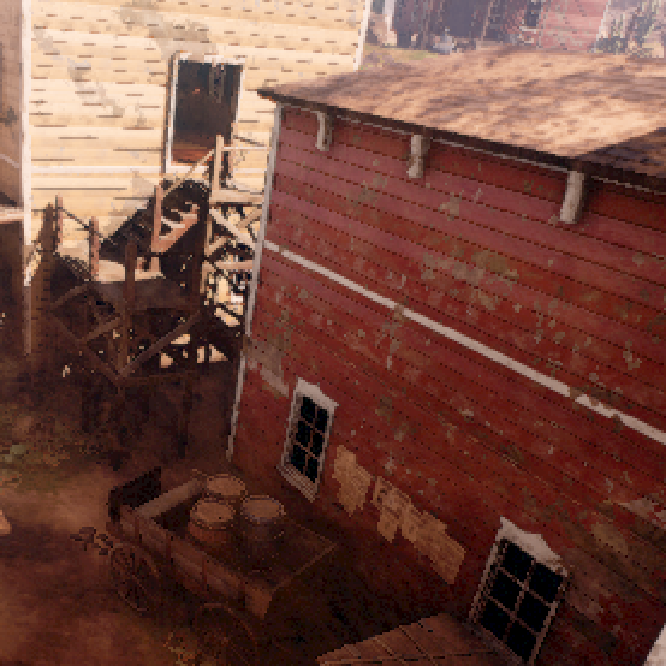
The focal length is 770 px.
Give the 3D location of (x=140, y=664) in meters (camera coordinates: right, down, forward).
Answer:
(-2.65, 4.62, 9.91)

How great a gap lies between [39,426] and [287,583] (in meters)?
7.44

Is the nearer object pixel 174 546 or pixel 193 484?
pixel 174 546

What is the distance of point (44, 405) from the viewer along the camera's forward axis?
53.9 ft

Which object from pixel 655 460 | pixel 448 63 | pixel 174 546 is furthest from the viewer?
pixel 448 63

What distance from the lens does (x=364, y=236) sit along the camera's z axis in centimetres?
1057

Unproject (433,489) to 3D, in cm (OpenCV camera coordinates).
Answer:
(120, 200, 990)

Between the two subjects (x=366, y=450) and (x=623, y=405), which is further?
(x=366, y=450)

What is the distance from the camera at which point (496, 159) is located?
894 cm

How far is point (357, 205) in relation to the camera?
10657 mm

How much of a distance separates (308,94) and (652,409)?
604 centimetres

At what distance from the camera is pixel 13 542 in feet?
38.7

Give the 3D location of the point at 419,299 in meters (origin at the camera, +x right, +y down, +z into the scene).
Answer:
(0.96, -0.34, 9.88)

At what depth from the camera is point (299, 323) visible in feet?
38.7

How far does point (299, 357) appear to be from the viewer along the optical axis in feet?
38.8

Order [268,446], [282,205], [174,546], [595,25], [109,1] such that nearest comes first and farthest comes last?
[174,546], [282,205], [268,446], [109,1], [595,25]

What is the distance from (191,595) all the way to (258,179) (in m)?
10.6

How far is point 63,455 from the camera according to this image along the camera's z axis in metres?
14.5

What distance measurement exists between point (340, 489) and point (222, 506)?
5.86ft

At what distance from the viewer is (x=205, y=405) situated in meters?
17.9

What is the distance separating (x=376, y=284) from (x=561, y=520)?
3.72 m

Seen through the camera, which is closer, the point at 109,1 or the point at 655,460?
the point at 655,460

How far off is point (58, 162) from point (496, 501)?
11.2m
